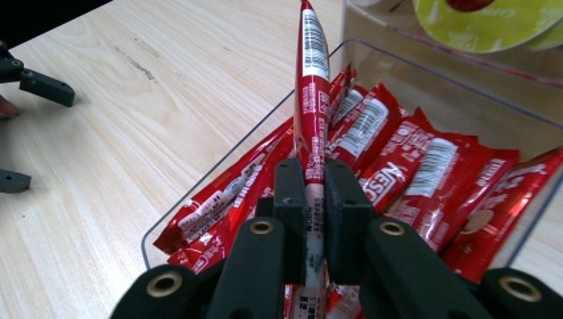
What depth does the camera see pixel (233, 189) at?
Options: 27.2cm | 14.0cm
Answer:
14.0cm
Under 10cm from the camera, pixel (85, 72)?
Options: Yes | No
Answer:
No
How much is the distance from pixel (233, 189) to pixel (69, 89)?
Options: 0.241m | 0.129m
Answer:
0.241m
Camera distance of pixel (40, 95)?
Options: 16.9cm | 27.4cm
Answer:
27.4cm
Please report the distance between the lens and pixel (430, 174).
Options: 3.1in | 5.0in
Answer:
5.0in
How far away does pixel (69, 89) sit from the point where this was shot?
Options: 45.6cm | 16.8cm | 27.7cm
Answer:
27.7cm
